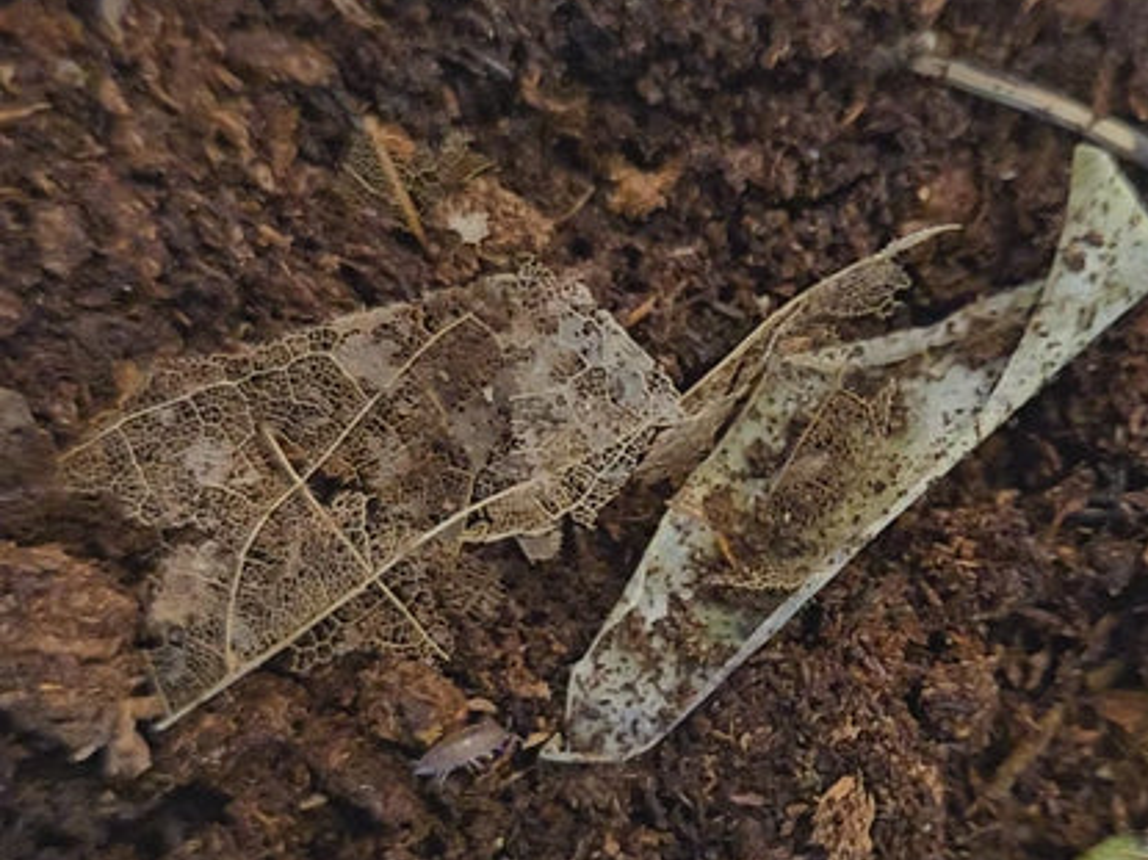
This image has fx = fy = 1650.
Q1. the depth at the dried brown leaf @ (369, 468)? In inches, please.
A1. approx. 4.4 inches

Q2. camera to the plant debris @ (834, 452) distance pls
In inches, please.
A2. approx. 4.7 inches

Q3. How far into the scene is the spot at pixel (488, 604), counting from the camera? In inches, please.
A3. approx. 4.5 inches

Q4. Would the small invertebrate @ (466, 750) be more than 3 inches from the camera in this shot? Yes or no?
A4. yes

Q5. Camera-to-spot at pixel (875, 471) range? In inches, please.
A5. approx. 4.6 inches

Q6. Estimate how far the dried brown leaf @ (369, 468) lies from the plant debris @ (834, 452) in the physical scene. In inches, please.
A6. approx. 1.3 inches

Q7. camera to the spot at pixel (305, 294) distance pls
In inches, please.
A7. approx. 4.3 inches

